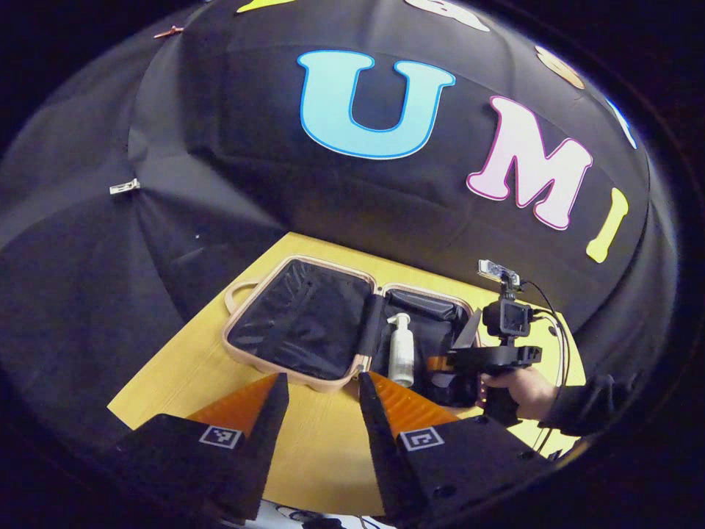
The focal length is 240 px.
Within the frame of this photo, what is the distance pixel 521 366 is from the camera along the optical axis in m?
0.23

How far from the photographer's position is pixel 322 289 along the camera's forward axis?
538 mm

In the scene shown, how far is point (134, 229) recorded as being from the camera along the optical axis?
1.573 feet

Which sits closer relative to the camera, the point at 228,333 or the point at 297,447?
the point at 297,447

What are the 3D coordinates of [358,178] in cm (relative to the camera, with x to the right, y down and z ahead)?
(1.8, -23.0, 53.4)

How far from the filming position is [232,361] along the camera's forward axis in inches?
14.76

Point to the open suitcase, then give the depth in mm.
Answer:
(305, 322), 454 mm

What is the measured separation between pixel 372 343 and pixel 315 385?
139 mm

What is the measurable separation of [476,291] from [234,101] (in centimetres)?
95.0

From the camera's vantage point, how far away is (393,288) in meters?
0.58

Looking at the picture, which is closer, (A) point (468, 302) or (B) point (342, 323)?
(B) point (342, 323)

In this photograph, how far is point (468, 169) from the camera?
0.46m

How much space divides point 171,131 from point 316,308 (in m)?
0.73

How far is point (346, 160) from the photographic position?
19.78 inches

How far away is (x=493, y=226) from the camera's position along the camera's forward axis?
0.54 metres

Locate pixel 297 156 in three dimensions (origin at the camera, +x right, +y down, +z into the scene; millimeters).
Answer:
(-127, -298, 514)

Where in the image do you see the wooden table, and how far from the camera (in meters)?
(180, 368), 0.324 meters

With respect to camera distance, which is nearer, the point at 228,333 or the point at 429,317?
the point at 228,333

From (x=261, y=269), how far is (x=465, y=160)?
0.61m
